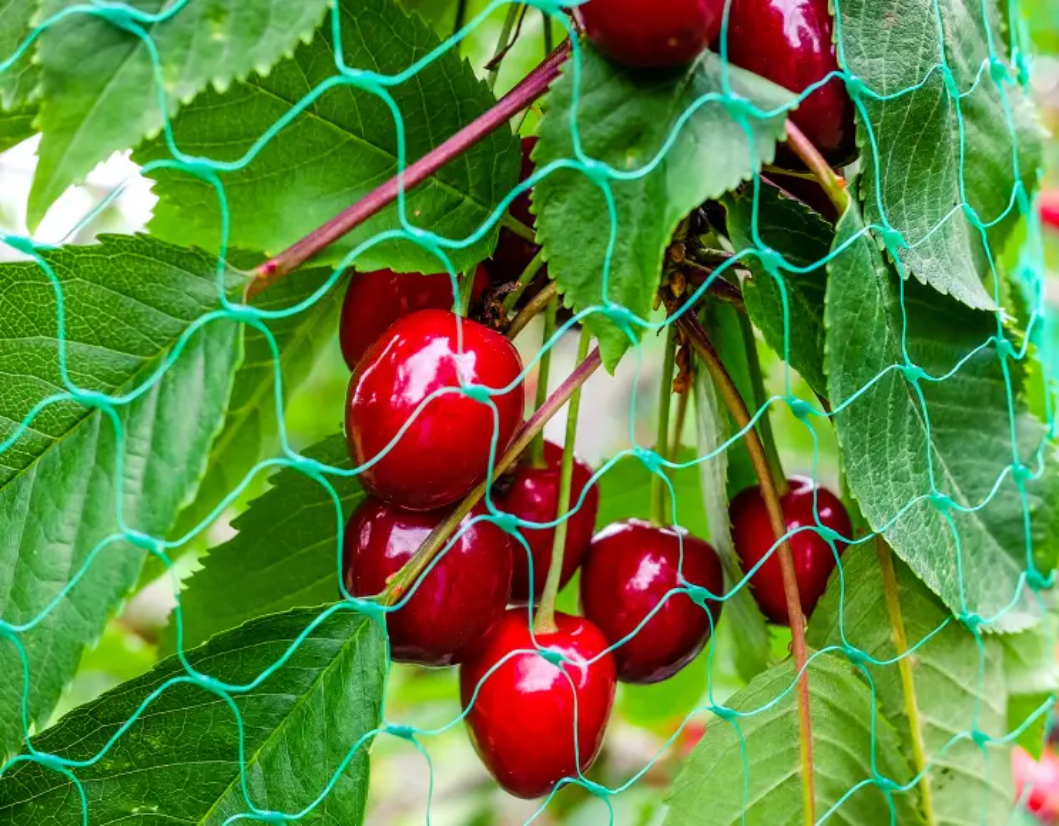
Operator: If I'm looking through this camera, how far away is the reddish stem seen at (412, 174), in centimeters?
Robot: ~23.0 cm
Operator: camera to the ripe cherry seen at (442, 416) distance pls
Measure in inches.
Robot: ~9.3 in
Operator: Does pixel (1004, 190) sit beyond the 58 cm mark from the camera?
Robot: No
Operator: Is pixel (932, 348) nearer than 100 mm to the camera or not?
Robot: No
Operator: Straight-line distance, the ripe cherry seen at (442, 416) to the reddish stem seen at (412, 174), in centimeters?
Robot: ~3.1 cm
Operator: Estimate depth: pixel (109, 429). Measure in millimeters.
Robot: ~224 mm
